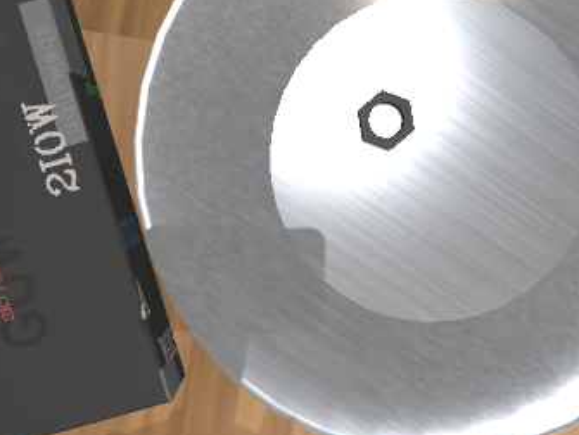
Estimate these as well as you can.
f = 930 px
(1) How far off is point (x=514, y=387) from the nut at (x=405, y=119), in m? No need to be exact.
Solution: 0.09 m.
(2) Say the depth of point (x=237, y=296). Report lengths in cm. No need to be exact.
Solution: 29 cm.
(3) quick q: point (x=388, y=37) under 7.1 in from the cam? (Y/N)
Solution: N.
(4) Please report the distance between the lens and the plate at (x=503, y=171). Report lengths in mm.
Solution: 295 mm.
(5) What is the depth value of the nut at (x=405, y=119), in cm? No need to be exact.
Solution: 29 cm.
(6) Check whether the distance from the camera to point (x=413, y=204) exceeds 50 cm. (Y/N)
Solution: N.
